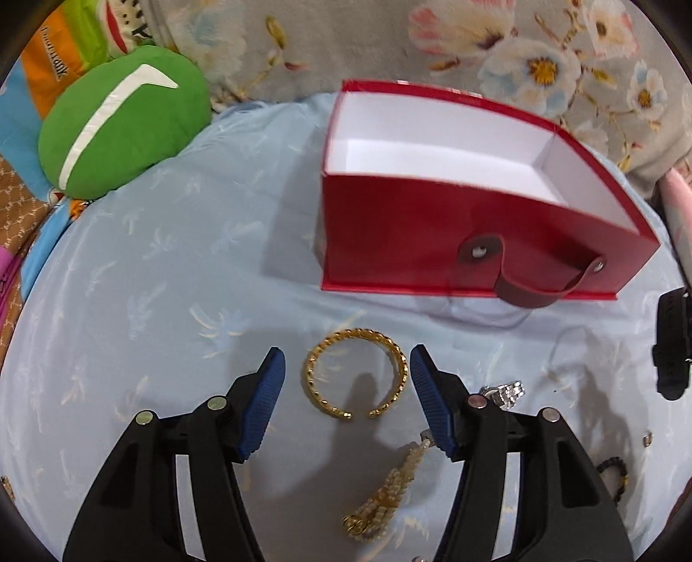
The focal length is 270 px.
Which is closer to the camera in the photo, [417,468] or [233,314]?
[417,468]

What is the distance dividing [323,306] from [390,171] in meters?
0.184

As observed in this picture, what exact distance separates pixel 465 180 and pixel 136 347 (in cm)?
37.0

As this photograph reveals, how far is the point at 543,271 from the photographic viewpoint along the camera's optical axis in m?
0.161

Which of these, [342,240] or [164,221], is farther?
[164,221]

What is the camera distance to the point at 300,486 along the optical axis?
111 mm

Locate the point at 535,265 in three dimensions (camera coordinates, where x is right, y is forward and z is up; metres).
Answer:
(0.137, 0.157, 0.011)

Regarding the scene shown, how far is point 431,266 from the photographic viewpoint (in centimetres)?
16.7

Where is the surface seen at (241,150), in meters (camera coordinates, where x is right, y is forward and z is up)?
(-0.142, 0.314, 0.178)

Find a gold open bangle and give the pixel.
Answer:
[357, 374]

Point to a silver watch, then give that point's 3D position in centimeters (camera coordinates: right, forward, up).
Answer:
(506,391), at (10.2, 13.5, -7.0)

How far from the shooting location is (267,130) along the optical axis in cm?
33.4

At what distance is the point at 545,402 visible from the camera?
13.3 centimetres

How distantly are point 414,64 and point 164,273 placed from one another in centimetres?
48.1

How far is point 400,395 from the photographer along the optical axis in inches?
5.69

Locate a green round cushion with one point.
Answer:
[121, 126]

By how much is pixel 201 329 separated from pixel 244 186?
0.569 feet

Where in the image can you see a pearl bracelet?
[389, 493]

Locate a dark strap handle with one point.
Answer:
(532, 290)

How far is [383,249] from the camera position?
0.158 m

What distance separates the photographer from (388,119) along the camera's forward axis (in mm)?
299
